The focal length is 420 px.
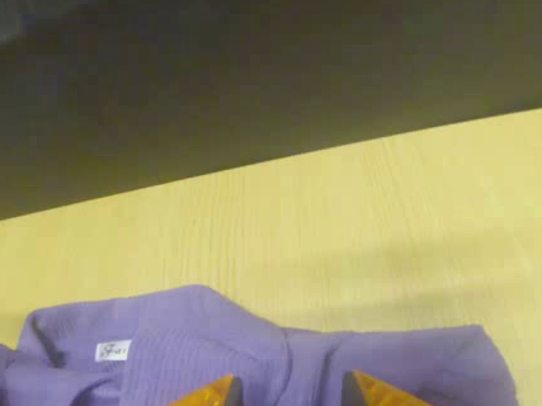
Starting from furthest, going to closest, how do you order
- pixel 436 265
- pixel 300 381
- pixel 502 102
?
pixel 502 102 > pixel 436 265 > pixel 300 381

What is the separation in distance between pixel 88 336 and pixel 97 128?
7.41 inches

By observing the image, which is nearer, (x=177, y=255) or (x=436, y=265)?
(x=436, y=265)

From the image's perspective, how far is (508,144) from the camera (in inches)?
10.70

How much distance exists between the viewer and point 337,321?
227 mm

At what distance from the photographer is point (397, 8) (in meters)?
0.228

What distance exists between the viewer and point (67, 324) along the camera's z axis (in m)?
0.255

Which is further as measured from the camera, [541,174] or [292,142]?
[292,142]

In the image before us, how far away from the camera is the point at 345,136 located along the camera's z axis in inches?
12.71

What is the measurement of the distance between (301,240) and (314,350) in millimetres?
93

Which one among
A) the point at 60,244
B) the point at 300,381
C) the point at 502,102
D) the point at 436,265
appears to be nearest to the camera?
the point at 300,381

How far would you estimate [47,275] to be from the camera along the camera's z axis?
0.317 metres

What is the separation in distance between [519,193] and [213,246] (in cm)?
22.1

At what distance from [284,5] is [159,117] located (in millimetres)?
139

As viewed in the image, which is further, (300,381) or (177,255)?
(177,255)

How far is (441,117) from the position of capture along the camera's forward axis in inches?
11.98

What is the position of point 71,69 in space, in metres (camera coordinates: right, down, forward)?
(-0.151, -0.114, 0.266)

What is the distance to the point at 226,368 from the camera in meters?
0.198

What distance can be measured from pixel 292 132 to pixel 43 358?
27.0 cm

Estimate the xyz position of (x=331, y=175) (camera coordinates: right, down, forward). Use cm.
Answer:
(4.6, -2.3, 30.3)

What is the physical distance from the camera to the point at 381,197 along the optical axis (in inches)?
10.87

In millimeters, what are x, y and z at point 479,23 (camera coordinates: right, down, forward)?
(144, -141, 231)

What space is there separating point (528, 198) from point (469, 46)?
0.129 m
